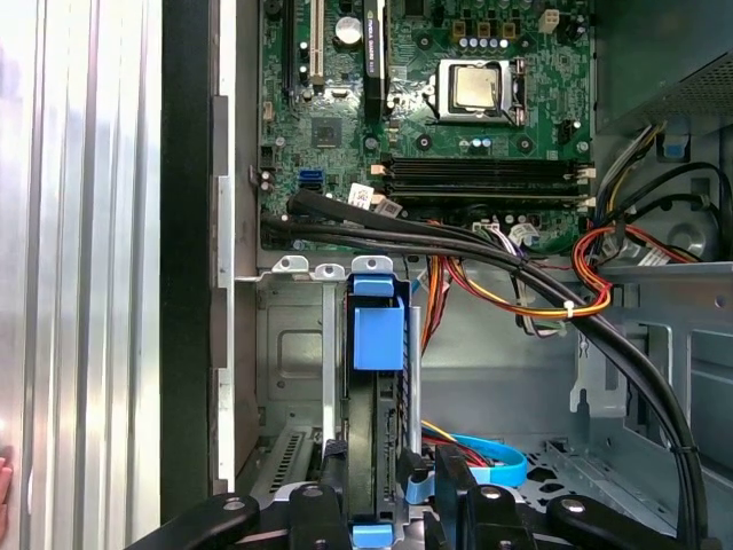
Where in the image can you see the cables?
[514,276]

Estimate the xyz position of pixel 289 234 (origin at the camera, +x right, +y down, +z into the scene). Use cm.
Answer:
(-4.9, -2.9, 28.6)

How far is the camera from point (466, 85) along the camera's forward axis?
0.33m

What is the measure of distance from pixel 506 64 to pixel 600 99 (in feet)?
0.26

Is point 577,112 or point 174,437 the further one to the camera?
point 577,112

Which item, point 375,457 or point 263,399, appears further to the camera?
point 263,399

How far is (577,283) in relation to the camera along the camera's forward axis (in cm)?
34.4

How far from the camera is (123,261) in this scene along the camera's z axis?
1.143 ft

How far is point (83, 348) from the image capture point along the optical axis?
0.35m

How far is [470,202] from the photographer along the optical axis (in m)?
0.31

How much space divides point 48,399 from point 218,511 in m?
0.33

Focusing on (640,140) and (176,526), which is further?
(640,140)

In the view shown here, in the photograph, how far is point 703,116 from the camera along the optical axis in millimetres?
311

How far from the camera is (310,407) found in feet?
1.14

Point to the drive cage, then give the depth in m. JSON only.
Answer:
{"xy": [285, 344], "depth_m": 0.347}

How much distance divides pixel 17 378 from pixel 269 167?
25.4cm

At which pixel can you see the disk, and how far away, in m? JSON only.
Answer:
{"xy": [361, 431], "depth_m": 0.198}

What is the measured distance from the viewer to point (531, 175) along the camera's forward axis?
1.083 ft

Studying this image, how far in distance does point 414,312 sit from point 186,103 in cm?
12.6

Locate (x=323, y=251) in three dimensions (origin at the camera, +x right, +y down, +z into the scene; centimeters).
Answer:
(-3.2, -2.2, 33.9)
